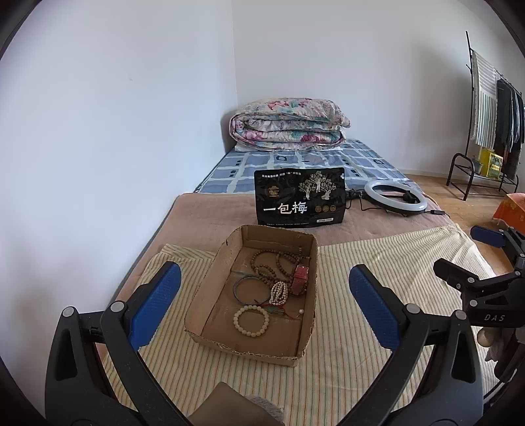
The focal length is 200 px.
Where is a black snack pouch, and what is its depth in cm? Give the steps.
Location: (290, 197)
Opposite edges: (255, 199), (345, 196)
Apparent size = sqrt((345 - 255)^2 + (199 - 196)^2) = 90 px
Physical size ≈ 23.4 cm
Distance from the camera = focal length * physical size / apparent size = 200 * 23.4 / 90 = 52.0 cm
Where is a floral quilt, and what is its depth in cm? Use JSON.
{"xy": [285, 123], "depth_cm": 114.6}
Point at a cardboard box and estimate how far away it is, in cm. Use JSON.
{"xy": [208, 323], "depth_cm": 29.0}
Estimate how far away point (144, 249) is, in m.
0.47
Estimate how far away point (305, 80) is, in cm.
138.4
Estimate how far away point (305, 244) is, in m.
0.41
